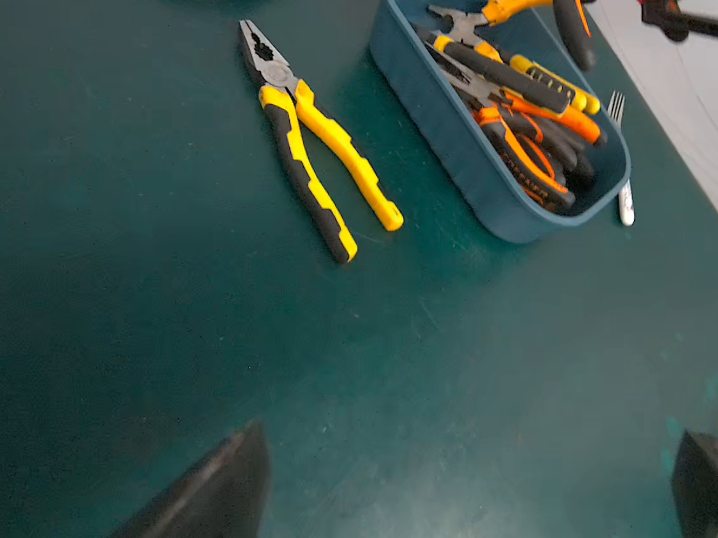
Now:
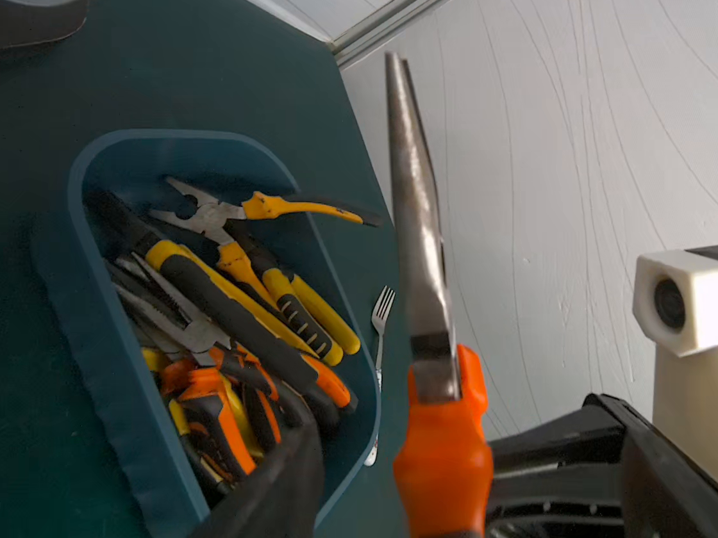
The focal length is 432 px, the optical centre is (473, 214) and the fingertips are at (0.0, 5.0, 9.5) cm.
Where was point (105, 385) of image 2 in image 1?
[433, 125]
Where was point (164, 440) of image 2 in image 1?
[481, 142]
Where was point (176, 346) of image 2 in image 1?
[467, 95]
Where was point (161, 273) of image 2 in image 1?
[445, 53]
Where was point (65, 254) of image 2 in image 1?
[392, 39]
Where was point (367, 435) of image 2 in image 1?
[618, 177]
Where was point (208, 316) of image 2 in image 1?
[481, 75]
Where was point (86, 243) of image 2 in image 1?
[404, 22]
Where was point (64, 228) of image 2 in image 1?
[388, 16]
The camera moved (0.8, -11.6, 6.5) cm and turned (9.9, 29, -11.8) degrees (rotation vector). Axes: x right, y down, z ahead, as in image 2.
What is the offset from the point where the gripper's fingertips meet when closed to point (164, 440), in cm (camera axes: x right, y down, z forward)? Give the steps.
Same point in image 1: (481, 142)
Lens distortion: small, but non-square pixels can throw off triangulation
Depth ~ 20.5 cm
Right of the camera ~ -14.7 cm
Down from the camera ~ 10.1 cm
From the fingertips = (right, down, depth) - fingertips = (-14.7, 10.1, 20.5) - (0.0, 5.0, 9.5) = (-14.7, 5.1, 11.0) cm
Is that point where the fingertips would close? no
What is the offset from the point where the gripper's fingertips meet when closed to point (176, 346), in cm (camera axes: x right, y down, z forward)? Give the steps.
Same point in image 1: (467, 95)
Lens distortion: small, but non-square pixels can throw off triangulation
Depth ~ 24.7 cm
Right of the camera ~ -17.0 cm
Down from the camera ~ 7.1 cm
From the fingertips = (right, down, depth) - fingertips = (-17.0, 7.1, 24.7) - (0.0, 5.0, 9.5) = (-17.0, 2.1, 15.2) cm
Is that point where the fingertips would close? no
